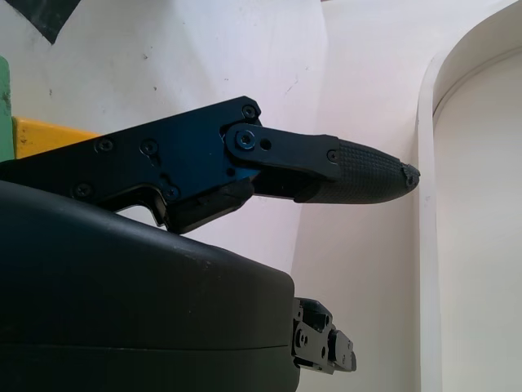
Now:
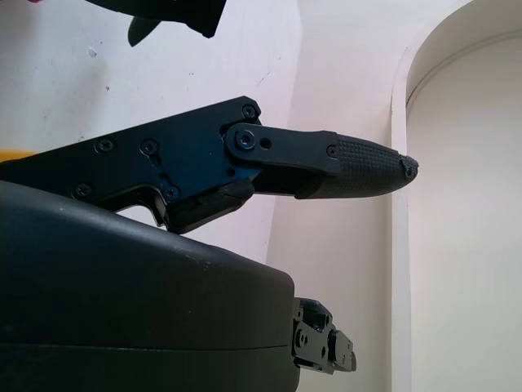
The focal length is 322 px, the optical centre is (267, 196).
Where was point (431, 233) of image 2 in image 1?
[460, 244]
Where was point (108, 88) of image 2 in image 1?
[155, 88]
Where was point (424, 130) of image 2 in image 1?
[451, 139]
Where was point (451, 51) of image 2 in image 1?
[479, 61]
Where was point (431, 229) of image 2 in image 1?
[459, 239]
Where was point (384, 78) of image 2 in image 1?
[410, 88]
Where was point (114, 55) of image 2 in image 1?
[162, 59]
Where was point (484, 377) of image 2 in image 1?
out of view
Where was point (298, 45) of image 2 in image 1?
[324, 56]
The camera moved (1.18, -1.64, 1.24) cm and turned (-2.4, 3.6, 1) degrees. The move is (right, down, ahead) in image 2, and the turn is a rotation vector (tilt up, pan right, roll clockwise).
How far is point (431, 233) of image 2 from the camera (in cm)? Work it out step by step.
In image 1: (460, 244)
Lens distortion: small
Corrected for the turn = (460, 244) rotated by (2.4, -3.6, -1) degrees = (433, 226)
Parallax in y = 226 - 233 = -7 px, too small to triangulate
Estimated depth ~ 72.8 cm
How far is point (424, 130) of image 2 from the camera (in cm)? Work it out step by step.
In image 1: (451, 139)
Lens distortion: small
Corrected for the turn = (451, 139) rotated by (2.4, -3.6, -1) degrees = (425, 124)
Parallax in y = 124 - 130 = -6 px, too small to triangulate
Estimated depth ~ 85.2 cm
